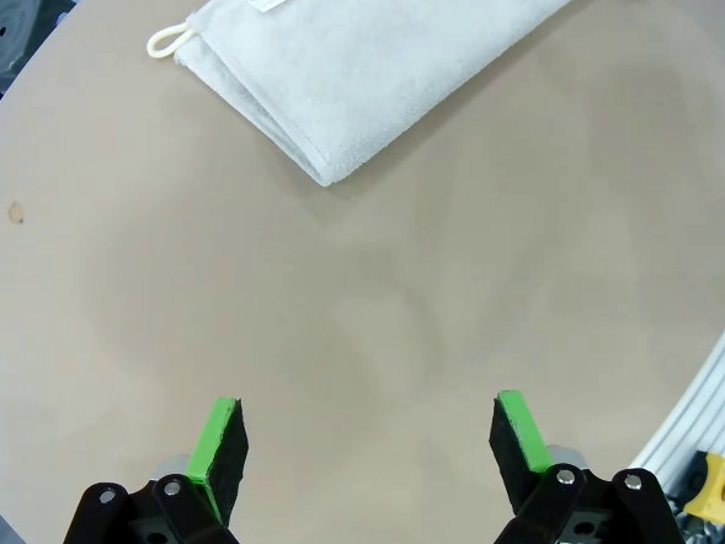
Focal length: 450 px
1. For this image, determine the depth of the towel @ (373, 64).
About 279 millimeters
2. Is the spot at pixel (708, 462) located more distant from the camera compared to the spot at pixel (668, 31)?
Yes
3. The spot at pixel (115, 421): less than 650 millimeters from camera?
Yes
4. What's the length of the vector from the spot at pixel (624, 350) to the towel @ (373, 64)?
About 268 millimeters
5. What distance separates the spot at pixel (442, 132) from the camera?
About 280 millimeters
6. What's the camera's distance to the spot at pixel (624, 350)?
About 284 millimeters
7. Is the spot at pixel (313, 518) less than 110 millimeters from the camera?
No
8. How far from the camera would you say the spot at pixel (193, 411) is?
About 279 millimeters
